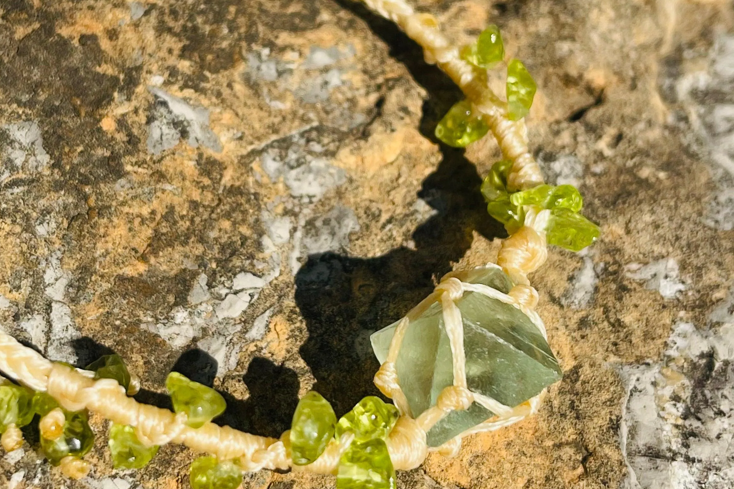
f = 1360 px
Q1. Does the macrame wrapped stone stretch wider than 0.032 m? True or false?
A1. False

